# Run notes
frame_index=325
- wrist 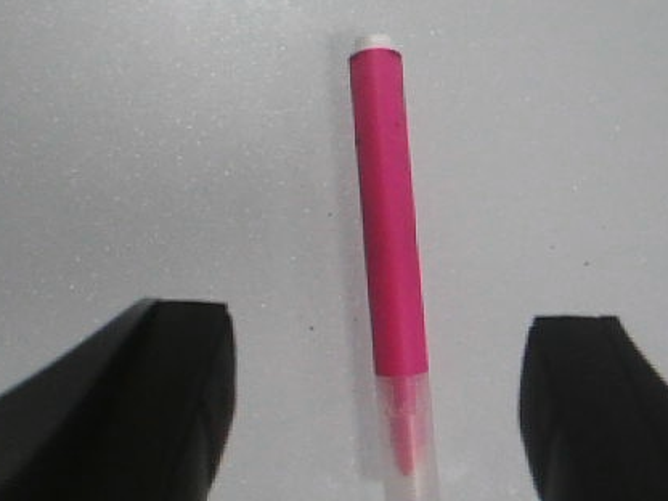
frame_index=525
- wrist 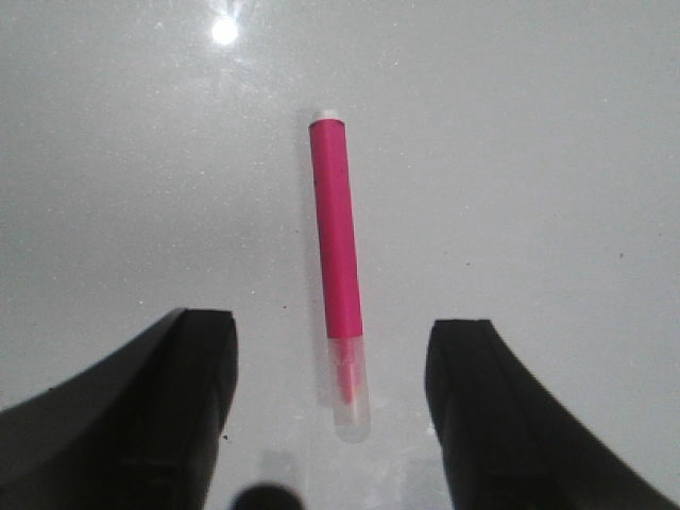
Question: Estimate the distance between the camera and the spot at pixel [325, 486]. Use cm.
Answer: 22.0 centimeters

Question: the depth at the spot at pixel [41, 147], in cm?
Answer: 22.4 centimeters

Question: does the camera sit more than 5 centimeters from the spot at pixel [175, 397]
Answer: Yep

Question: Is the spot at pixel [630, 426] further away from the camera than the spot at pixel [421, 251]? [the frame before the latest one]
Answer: Nope

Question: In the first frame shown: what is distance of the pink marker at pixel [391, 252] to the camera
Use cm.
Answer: 22.0 centimeters

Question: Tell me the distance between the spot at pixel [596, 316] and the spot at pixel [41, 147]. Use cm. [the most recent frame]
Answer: 25.5 centimeters

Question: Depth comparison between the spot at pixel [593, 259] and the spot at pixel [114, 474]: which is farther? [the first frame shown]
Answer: The spot at pixel [593, 259]

